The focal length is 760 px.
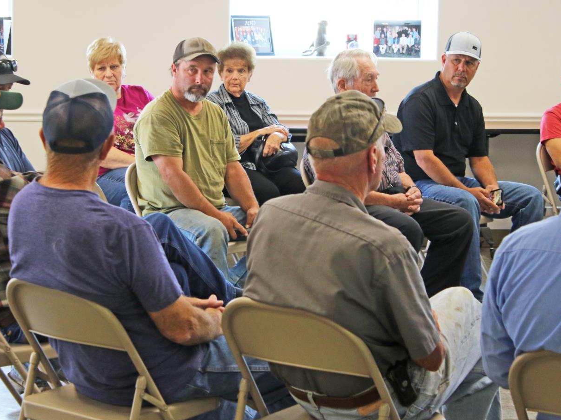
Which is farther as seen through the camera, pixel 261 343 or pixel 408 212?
pixel 408 212

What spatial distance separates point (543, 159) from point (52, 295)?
3.78 meters

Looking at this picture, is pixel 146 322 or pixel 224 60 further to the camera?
pixel 224 60

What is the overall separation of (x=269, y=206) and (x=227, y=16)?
4.24 m

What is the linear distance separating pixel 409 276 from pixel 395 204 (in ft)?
6.80

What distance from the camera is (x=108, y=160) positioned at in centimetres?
431

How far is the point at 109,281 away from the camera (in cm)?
182

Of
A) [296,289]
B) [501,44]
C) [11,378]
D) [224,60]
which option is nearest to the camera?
[296,289]

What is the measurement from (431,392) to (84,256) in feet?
2.92

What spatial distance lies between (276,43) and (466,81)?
2220mm

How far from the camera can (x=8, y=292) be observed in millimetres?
1863

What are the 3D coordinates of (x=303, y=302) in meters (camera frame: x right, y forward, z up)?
(0.05, 1.72, -0.21)

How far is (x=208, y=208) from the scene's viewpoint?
3.54m

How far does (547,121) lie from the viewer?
189 inches

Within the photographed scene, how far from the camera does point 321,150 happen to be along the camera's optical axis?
185 cm

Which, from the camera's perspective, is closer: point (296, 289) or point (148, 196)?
point (296, 289)

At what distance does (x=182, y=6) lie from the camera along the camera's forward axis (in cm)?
578

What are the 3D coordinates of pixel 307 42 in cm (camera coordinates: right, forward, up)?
(22, 623, 137)

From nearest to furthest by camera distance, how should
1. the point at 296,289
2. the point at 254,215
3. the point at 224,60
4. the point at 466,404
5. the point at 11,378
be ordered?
1. the point at 296,289
2. the point at 466,404
3. the point at 11,378
4. the point at 254,215
5. the point at 224,60

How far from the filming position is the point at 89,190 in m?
1.93

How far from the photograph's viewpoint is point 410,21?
6.14m

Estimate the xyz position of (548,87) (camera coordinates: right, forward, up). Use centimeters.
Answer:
(204, 586, 93)

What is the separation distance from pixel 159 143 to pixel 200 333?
165 cm
